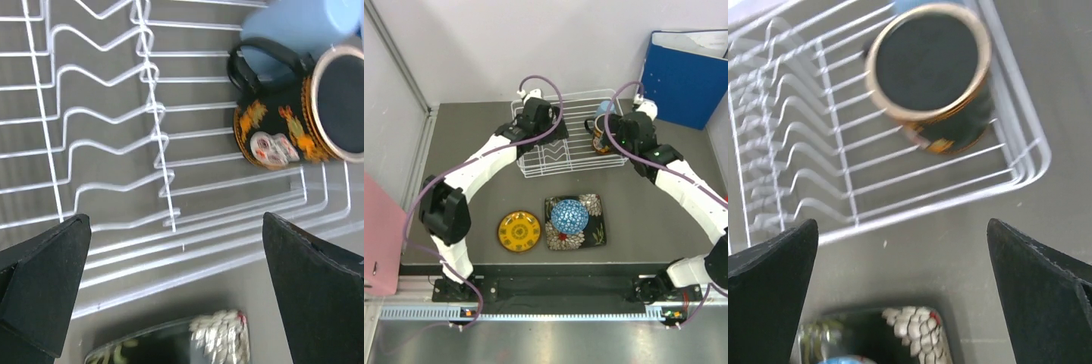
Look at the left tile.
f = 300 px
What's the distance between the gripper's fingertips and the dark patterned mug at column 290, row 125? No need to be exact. That's about 18 centimetres.
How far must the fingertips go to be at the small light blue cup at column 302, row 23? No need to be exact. My estimate: 24 centimetres.
